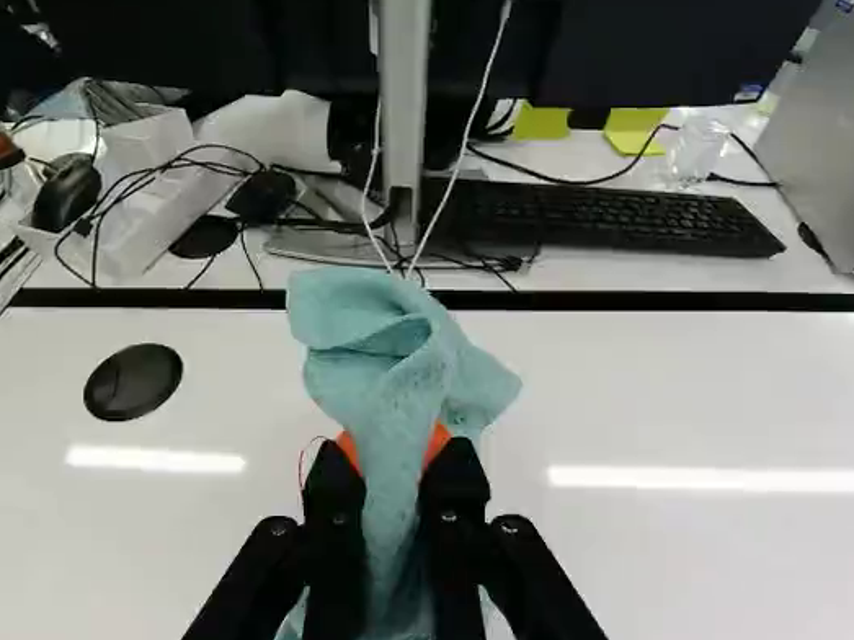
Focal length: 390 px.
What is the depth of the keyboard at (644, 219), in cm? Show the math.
Physical size ≈ 40.9 cm
Edges: (441, 212), (762, 224)
Apparent size = √((762 − 441)² + (224 − 212)²) = 321 px
Distance from the camera = focal length × physical size ÷ apparent size = 390 × 40.9 ÷ 321 = 49.7 cm
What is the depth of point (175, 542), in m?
0.290
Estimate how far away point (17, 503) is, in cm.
30.1
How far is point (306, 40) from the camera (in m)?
0.372
